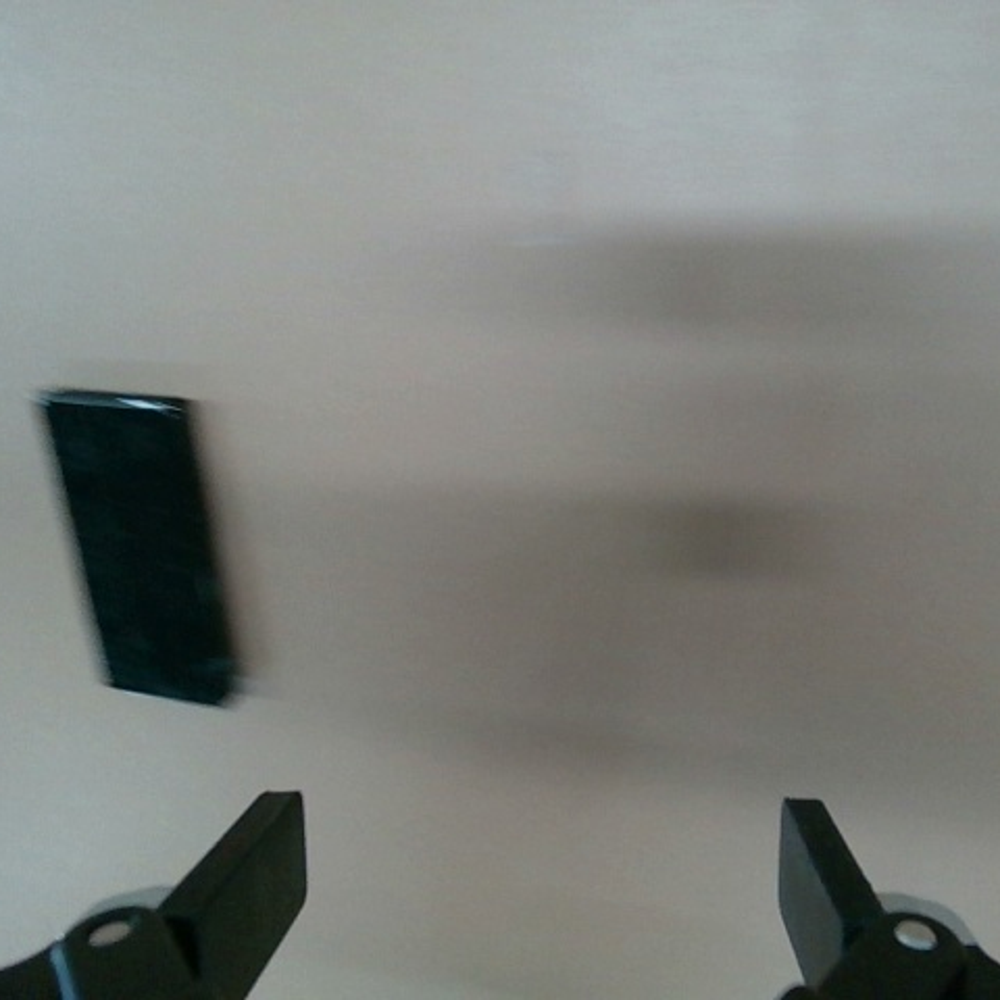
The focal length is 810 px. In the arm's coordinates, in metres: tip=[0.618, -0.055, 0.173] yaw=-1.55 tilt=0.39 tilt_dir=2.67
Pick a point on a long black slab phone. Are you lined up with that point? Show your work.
Long black slab phone: at (140, 548)
Spot straight below the gripper: (654, 479)
Gap right in the picture ~ -0.237 m
Gap up in the picture ~ -0.044 m
Picture right, in the arm's axes = (cos(yaw), sin(yaw)) = (cos(-1.55), sin(-1.55)) = (0.021, -1.000)
Picture up, in the arm's axes = (-sin(yaw), cos(yaw)) = (1.000, 0.021)
Move = gap right * picture right + gap up * picture up = -0.237 * (0.021, -1.000) + (-0.044) * (1.000, 0.021) = (-0.049, 0.236) m
New position = tip + move = (0.618, -0.055) + (-0.049, 0.236) = (0.569, 0.181) m
Length of the move = sqrt((-0.049)**2 + 0.236**2) = 0.241 m
Lined up (within 0.02 m)? 0.241 >= 0.02, so no
